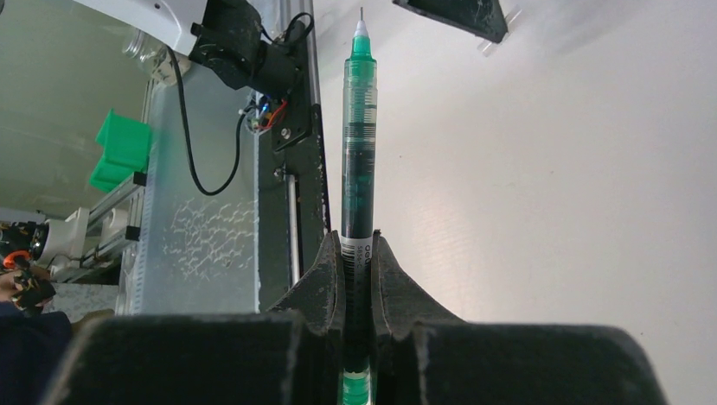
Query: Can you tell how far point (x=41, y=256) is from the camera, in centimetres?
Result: 85.6 cm
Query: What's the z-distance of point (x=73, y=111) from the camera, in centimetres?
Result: 185.8 cm
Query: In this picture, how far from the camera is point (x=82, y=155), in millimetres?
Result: 1938 mm
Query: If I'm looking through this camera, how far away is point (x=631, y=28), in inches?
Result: 10.6 in
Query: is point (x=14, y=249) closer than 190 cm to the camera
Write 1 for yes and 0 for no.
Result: 1
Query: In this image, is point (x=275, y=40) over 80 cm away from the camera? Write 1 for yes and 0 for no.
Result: 0
